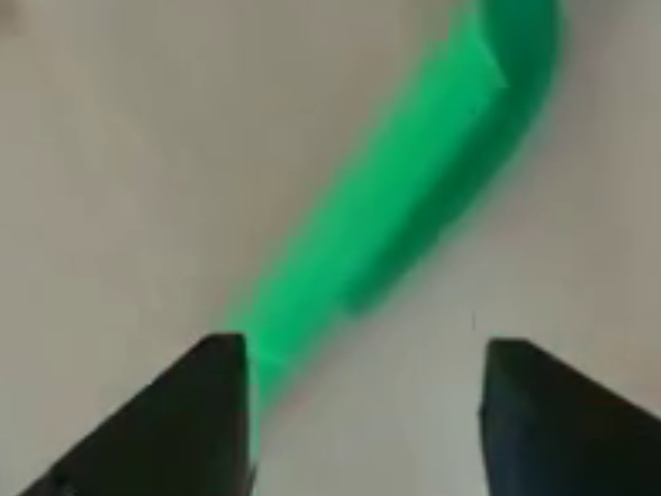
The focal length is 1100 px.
(1) Range to the spot at pixel (x=429, y=295)?
(1) 32.1 centimetres
(2) 15.9 centimetres
Solution: 2
(2) Range to the thin green plastic pen @ (x=403, y=190)?
(1) 25.9 centimetres
(2) 44.7 centimetres
(3) 15.0 centimetres
Solution: 3
(3) Range to the spot at pixel (x=146, y=82)?
(1) 15.1 centimetres
(2) 3.2 centimetres
(3) 7.0 centimetres
(4) 32.7 centimetres
Solution: 1
(4) Range to the spot at pixel (x=52, y=426)?
(1) 2.3 centimetres
(2) 8.5 centimetres
(3) 16.6 centimetres
(4) 4.4 centimetres
Solution: 3
(5) Range to the spot at pixel (x=467, y=113)?
(1) 9.1 centimetres
(2) 5.6 centimetres
(3) 3.5 centimetres
(4) 14.7 centimetres
Solution: 4
(6) Range to the spot at pixel (x=227, y=359)?
(1) 5.4 centimetres
(2) 18.1 centimetres
(3) 9.9 centimetres
Solution: 3
